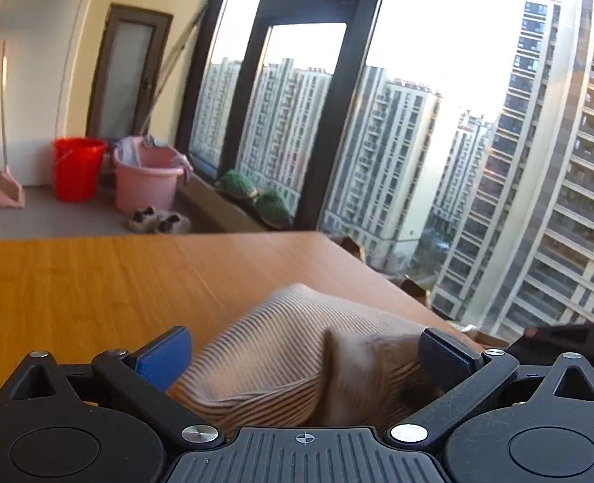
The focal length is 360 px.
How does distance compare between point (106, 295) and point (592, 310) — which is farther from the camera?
point (592, 310)

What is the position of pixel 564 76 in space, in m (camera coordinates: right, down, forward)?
(0.766, -0.477, 0.720)

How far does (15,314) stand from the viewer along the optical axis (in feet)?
0.765

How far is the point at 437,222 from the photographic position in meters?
1.086

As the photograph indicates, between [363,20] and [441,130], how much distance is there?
49.4 cm

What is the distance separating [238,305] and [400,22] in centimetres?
119.1

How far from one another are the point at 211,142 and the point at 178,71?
58.0 cm

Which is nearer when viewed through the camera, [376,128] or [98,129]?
[376,128]

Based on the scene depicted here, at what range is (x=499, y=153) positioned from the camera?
0.913 metres

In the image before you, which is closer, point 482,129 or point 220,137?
point 482,129

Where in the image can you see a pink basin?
(146,178)

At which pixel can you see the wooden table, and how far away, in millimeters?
(80, 283), 307 millimeters

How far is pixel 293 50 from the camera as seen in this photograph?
1.461 m

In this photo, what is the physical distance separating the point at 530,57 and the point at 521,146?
0.287 metres

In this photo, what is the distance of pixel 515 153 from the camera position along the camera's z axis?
2.876ft

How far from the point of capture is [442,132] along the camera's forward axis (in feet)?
3.384

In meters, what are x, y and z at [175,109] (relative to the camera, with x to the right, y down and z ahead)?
(-0.818, -0.885, 2.176)

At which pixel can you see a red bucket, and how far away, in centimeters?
(77, 169), 162.6 centimeters

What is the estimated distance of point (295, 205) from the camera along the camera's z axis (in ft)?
4.848

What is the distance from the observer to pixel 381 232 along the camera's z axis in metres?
1.218
